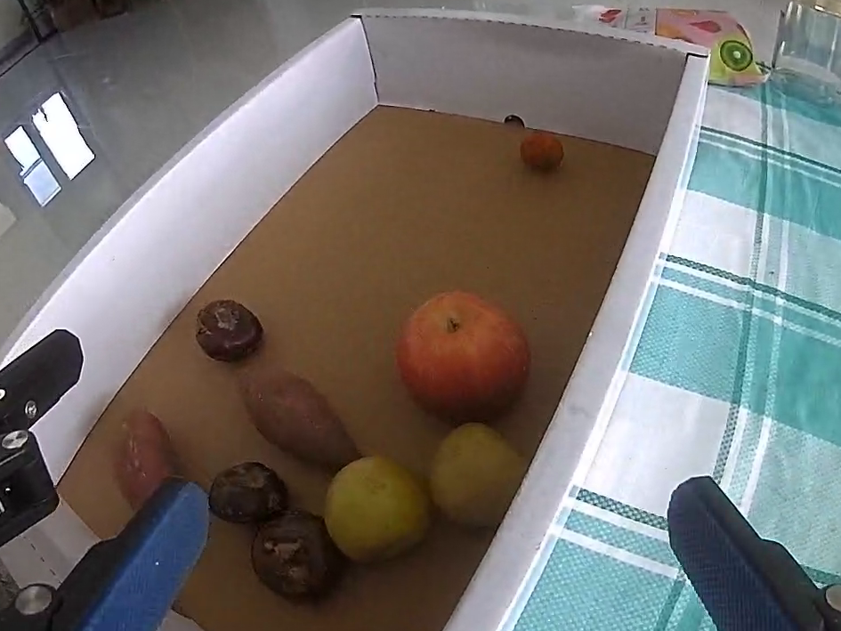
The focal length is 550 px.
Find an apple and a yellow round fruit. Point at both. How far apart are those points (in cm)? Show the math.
Apple: pixel (463, 359), depth ≈ 25.8 cm
Yellow round fruit: pixel (374, 512), depth ≈ 23.1 cm
Difference across the image ≈ 7.7 cm
Depth difference = 25.8 − 23.1 = 2.7 cm
Distance = √(difference across the image² + depth difference²) = √(7.7² + 2.7²) = 8.2 cm
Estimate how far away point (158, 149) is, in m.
1.708
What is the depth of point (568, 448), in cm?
17.6
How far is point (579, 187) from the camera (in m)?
0.388
